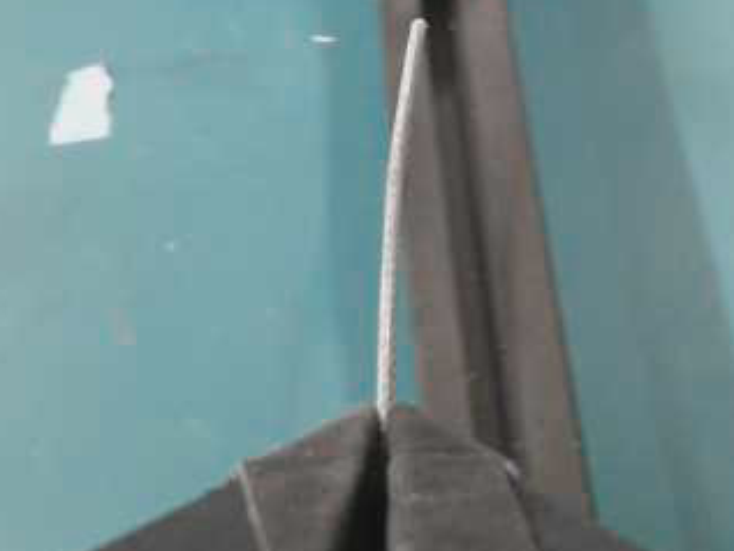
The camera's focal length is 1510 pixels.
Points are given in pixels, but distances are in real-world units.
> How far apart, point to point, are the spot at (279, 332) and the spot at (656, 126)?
7.5 cm
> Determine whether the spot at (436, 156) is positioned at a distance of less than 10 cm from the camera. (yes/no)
no
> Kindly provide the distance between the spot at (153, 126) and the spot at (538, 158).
7.1 cm
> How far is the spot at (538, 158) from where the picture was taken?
26.1 cm
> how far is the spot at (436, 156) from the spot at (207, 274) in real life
5.7 cm
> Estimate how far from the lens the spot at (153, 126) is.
27.8 cm
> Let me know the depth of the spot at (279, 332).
24.5 cm
